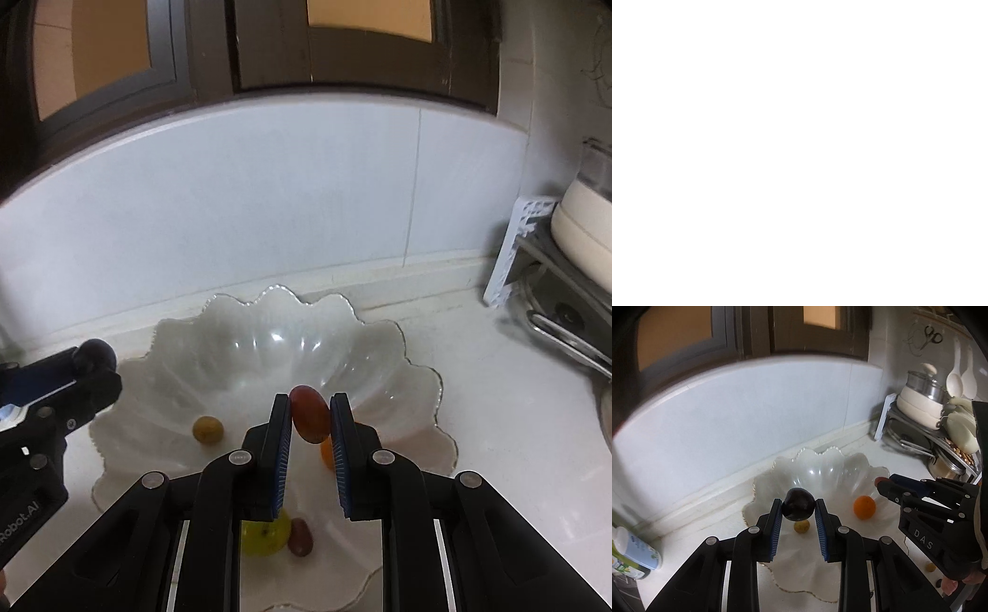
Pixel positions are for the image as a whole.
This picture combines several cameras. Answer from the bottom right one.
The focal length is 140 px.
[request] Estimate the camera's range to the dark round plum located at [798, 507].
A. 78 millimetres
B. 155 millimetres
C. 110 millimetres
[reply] C.
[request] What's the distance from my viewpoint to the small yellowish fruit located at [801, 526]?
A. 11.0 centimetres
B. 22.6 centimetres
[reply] B.
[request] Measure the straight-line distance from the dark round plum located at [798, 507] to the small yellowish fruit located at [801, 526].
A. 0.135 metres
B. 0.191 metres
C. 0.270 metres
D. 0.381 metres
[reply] A.
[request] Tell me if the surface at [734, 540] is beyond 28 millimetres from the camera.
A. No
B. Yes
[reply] B.
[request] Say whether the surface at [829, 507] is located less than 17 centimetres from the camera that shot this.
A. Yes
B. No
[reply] B.
